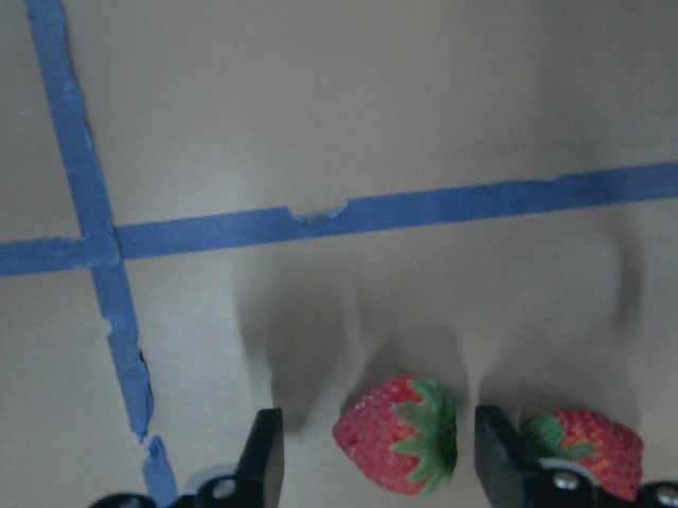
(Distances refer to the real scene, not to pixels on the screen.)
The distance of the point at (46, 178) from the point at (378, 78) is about 0.09 m.
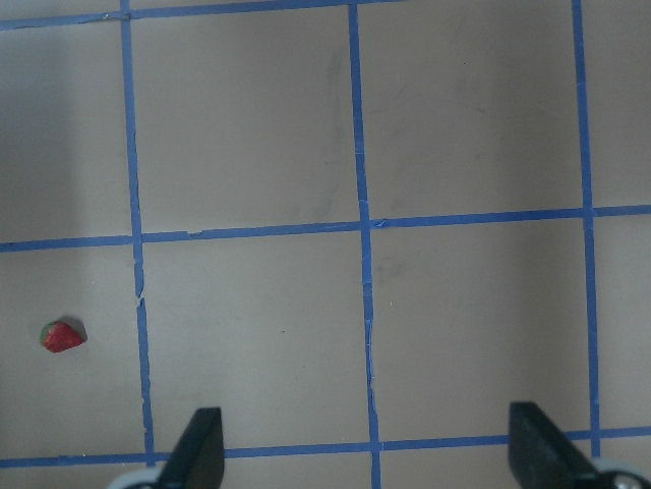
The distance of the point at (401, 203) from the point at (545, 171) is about 0.16 m.
